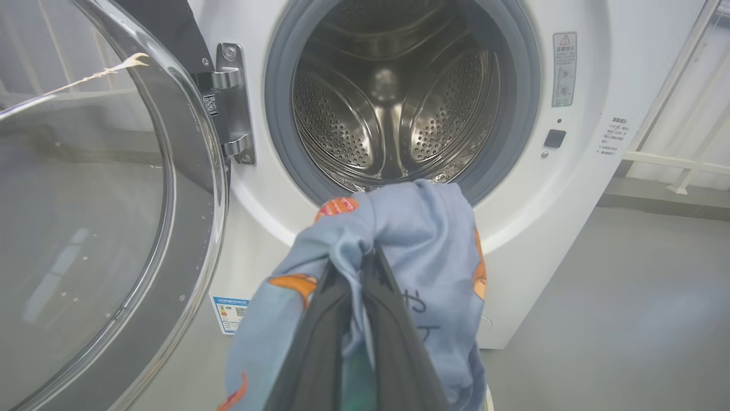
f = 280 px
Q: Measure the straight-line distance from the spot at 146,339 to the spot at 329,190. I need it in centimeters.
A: 26.4 cm
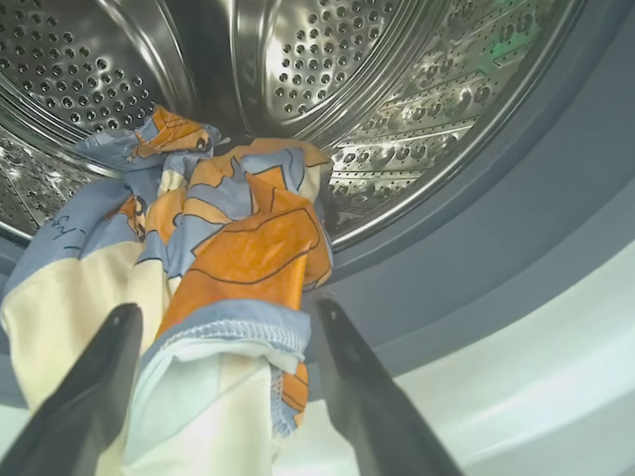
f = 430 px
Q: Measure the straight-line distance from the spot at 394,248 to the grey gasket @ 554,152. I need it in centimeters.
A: 7.7 cm
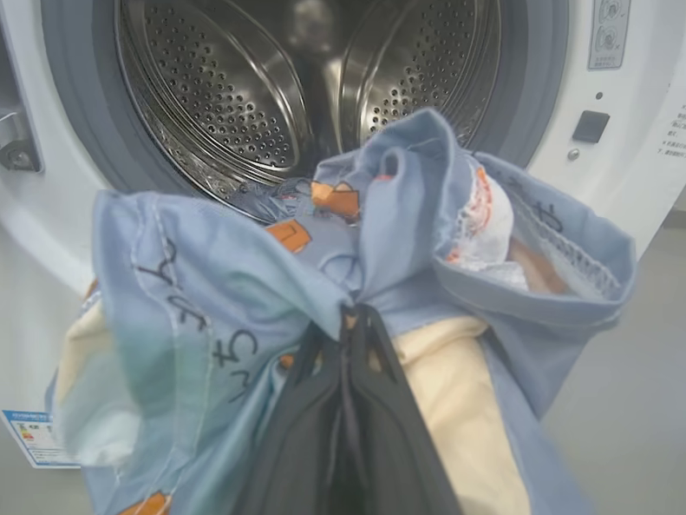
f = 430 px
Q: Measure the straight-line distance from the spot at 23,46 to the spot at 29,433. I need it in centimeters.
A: 38.0 cm
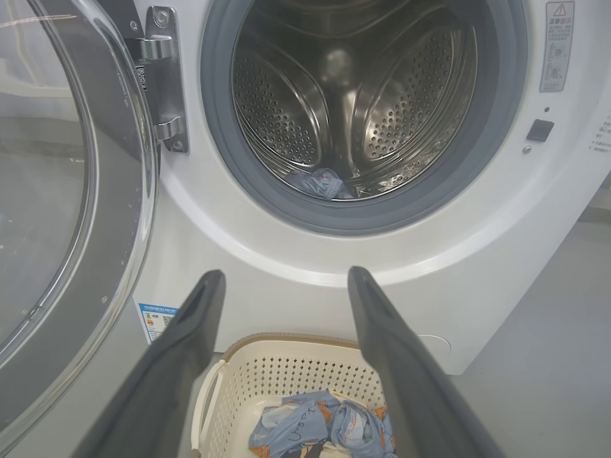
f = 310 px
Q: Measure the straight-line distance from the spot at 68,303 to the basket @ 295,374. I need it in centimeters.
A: 38.2 cm
